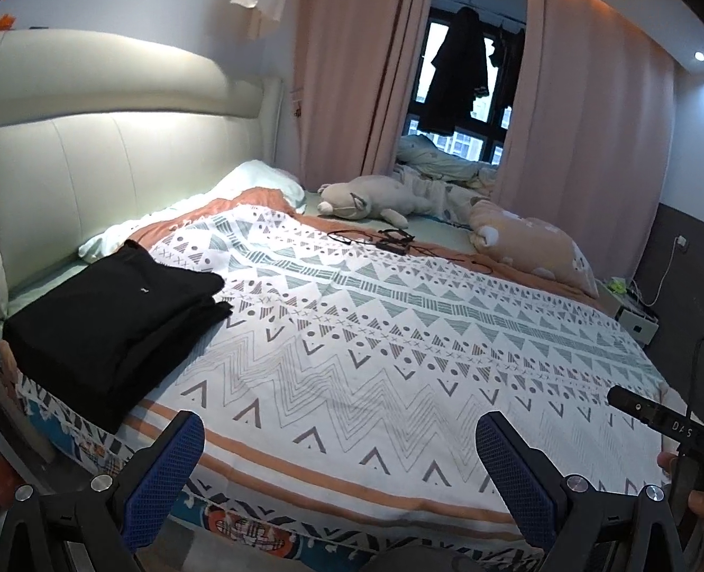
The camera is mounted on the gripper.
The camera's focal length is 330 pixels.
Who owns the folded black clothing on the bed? I can't tell from the photo who owns it.
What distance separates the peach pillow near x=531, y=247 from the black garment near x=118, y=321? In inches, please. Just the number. 55.0
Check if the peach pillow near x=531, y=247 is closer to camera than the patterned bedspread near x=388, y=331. no
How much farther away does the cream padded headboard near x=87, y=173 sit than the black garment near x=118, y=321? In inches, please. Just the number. 9.3
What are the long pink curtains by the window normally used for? Blocking light and giving privacy
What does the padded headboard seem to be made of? It seems to be covered in smooth leather or imitation leather.
